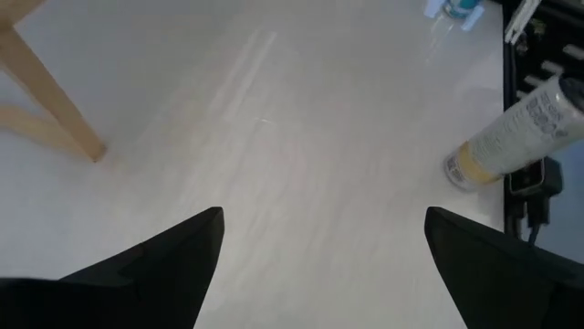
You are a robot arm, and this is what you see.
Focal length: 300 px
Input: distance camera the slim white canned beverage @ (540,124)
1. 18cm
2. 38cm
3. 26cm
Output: 3. 26cm
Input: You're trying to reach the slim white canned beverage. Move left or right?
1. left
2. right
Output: 2. right
